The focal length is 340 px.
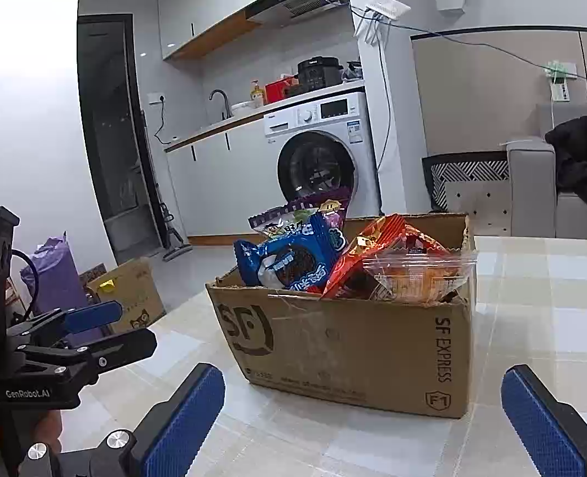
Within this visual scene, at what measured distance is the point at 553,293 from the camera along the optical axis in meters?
0.32

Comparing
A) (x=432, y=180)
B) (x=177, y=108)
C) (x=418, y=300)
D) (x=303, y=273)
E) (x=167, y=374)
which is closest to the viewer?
(x=418, y=300)

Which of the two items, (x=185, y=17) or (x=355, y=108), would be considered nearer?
(x=355, y=108)

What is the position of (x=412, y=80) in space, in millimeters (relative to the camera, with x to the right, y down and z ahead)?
(780, -1139, 2099)

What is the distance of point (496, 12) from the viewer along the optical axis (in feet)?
5.75

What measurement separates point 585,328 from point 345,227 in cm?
29.1

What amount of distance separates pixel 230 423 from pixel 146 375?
16.2cm

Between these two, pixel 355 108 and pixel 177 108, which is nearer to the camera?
pixel 355 108

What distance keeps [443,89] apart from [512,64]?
57.0 cm

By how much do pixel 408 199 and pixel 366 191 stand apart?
0.868 ft

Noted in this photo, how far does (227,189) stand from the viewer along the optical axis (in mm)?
2754

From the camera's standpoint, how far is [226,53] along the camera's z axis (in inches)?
120.37

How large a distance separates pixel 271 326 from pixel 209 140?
8.821 ft

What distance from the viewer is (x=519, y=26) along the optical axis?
5.444 ft

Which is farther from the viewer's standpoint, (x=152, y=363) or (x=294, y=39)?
(x=294, y=39)

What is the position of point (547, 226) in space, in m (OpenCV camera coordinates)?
(1.127, -0.082, 1.206)

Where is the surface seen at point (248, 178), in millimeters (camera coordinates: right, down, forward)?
(-355, -460, 2559)

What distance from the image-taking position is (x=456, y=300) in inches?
6.83

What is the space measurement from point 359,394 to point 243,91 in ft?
10.68

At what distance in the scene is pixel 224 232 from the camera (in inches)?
116.74

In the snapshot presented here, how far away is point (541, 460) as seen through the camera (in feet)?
0.18

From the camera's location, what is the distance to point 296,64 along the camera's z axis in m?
2.65

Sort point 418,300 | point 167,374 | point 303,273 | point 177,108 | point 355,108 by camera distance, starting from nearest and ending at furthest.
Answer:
point 418,300 → point 303,273 → point 167,374 → point 355,108 → point 177,108
